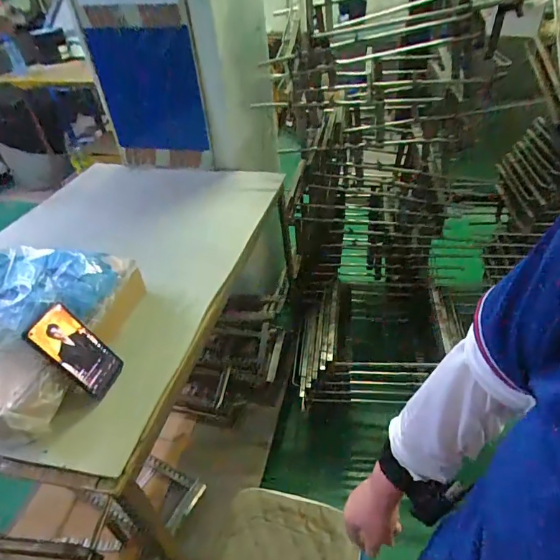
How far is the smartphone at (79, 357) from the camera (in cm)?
68.2
